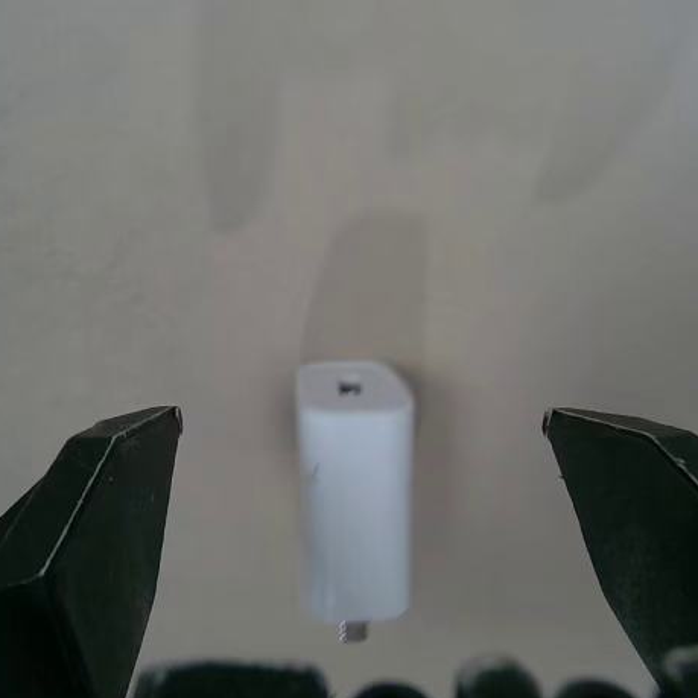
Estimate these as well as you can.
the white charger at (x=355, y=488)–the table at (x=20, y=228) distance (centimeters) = 9.9
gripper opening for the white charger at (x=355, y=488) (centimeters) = 2.5
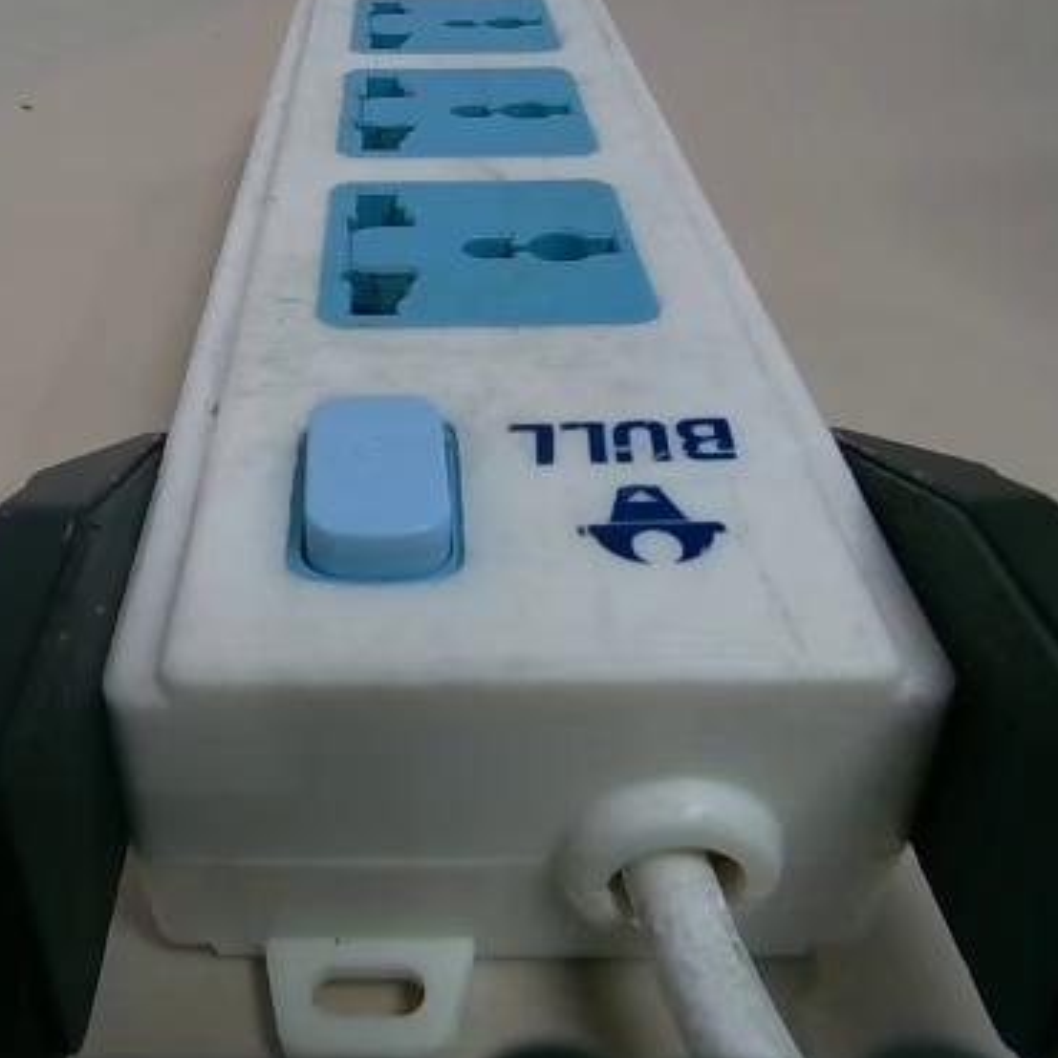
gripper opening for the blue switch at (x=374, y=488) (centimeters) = 1.2
